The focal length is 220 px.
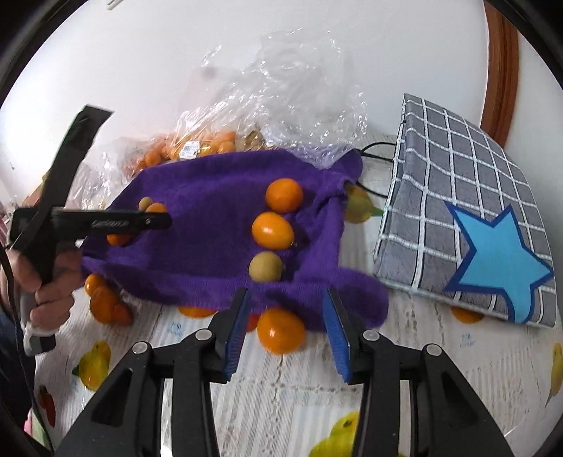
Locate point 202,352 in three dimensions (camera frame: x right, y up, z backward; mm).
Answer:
(-30, -41, -66)

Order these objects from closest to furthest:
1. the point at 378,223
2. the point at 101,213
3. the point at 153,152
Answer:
the point at 101,213, the point at 378,223, the point at 153,152

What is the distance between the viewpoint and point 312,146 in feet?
0.81

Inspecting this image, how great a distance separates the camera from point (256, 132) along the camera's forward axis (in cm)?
32.1

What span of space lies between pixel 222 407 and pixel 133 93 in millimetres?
654

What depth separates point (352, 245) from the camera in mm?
200

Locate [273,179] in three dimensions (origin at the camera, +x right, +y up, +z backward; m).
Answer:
(-0.017, 0.079, -0.279)

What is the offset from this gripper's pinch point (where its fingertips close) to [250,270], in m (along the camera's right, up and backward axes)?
(-0.029, 0.012, -0.038)

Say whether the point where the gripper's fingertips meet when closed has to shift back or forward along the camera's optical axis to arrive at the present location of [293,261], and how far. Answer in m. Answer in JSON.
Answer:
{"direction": "forward", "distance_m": 0.055}

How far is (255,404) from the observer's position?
115 millimetres

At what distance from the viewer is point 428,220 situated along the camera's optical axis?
7.09 inches

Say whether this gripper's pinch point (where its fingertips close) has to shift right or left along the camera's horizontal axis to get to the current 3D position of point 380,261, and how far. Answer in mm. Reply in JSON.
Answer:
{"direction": "right", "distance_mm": 73}

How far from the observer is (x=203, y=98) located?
35.5 centimetres

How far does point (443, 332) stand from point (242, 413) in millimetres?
160

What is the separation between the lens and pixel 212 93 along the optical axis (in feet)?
1.14

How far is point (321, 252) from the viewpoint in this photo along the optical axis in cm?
16.0

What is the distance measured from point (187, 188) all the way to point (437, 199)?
340 millimetres

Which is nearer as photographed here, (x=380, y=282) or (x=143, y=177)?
(x=380, y=282)

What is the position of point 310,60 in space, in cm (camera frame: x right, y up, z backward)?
(4.5, 32.7, -29.5)

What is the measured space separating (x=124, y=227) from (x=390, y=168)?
1.065 ft

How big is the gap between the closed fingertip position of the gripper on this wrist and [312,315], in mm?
23

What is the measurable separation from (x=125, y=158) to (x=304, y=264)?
45.3cm

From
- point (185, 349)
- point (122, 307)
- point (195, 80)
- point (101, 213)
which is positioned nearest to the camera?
point (185, 349)

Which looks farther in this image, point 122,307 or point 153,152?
point 153,152

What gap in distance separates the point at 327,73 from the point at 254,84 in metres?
0.18

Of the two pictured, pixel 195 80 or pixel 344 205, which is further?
pixel 195 80

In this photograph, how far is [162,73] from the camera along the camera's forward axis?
325mm
